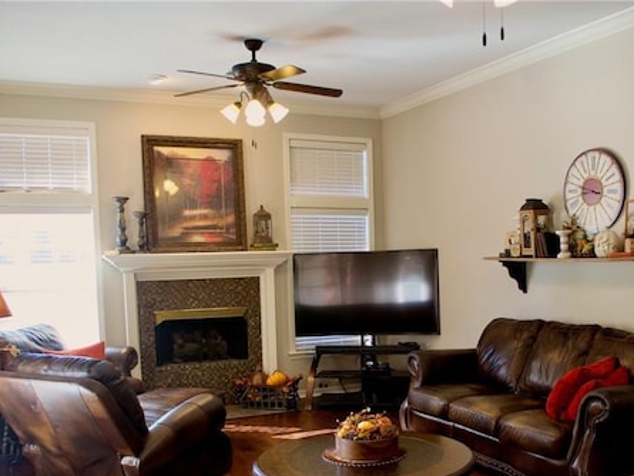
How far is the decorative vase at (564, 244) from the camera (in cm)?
487.9
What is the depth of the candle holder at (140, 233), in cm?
634.0
